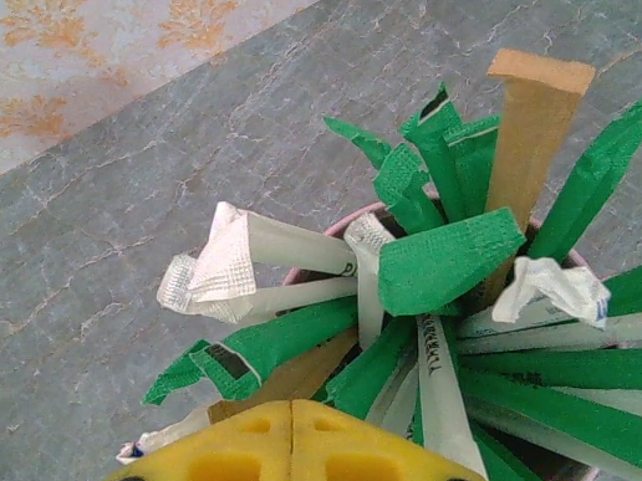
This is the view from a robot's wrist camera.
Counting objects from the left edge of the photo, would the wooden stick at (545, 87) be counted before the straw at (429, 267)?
no
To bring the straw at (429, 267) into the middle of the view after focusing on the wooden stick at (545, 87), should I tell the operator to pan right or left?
left
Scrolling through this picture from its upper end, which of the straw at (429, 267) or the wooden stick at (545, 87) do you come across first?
the wooden stick
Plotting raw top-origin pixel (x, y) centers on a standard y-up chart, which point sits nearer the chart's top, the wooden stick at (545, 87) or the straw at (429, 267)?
the straw
